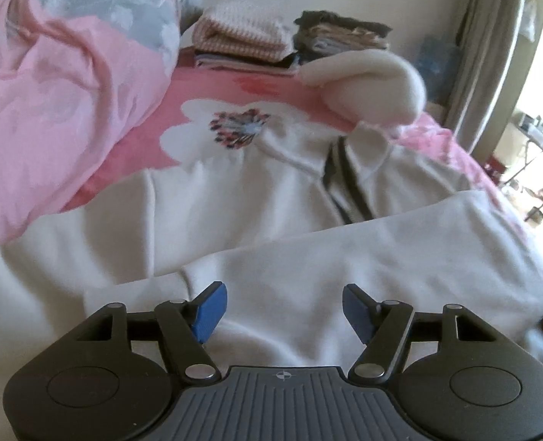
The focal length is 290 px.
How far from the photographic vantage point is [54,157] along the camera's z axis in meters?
0.213

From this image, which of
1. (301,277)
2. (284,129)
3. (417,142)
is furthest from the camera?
(417,142)

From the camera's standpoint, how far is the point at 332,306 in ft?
0.605

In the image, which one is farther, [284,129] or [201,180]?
[284,129]

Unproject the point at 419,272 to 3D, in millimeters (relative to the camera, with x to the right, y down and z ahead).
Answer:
(125, 44, 218)

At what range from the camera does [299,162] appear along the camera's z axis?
287mm

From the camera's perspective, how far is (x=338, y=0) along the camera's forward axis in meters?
1.189

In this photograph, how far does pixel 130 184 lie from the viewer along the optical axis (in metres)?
0.216

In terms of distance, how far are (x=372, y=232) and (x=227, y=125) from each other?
239 mm

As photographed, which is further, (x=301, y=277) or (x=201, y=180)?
(x=201, y=180)

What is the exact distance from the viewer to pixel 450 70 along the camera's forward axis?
49.08 inches

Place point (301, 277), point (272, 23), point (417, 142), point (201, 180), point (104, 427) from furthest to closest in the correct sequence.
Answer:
point (272, 23)
point (417, 142)
point (201, 180)
point (301, 277)
point (104, 427)

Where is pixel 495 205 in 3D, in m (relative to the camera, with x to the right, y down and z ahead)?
(0.349, -0.024, 0.349)

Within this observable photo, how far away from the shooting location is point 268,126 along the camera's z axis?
31.6cm

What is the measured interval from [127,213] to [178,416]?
18.7cm

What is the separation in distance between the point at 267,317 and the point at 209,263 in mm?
52

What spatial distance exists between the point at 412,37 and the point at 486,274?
1.688 m

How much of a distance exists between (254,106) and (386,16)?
1.430 m

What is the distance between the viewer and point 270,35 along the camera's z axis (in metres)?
0.545

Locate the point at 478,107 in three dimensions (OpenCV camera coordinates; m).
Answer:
(1.140, -0.634, 1.194)

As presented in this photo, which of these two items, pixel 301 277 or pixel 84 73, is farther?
pixel 84 73

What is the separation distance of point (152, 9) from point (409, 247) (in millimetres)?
518

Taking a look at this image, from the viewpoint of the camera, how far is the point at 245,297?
17.9 cm
